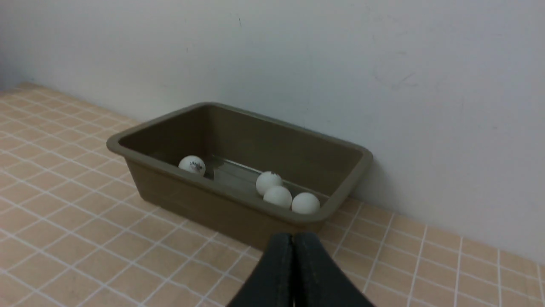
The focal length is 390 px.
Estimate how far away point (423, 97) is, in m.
0.52
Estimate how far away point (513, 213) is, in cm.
51.4
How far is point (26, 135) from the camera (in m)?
0.68
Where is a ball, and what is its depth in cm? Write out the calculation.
Pixel: (277, 196)
Edge pixels: (266, 191), (291, 200)
Apparent size = sqrt((291 - 266)^2 + (200 - 191)^2) = 27 px
Physical size ≈ 3.7 cm
Distance = focal length * physical size / apparent size = 390 * 3.7 / 27 = 53.4 cm
